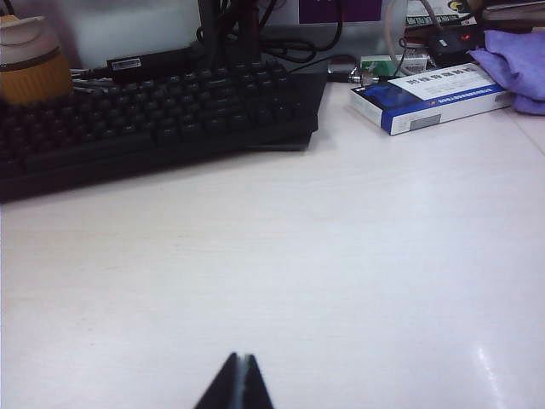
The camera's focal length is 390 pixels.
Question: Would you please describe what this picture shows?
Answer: The picture shows a pale tabletop with a keyboard, a small box, a folded or crumpled cloth, some cables and a few other items along its far side, and a dark pointed shape at the bottom edge.

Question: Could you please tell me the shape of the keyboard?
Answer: Long and rectangular

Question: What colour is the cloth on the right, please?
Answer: The cloth is purple-blue.

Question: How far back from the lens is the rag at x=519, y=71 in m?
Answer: It's about 0.44m away.

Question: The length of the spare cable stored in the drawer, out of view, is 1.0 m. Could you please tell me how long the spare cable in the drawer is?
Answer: The spare cable is 1.0 m long.

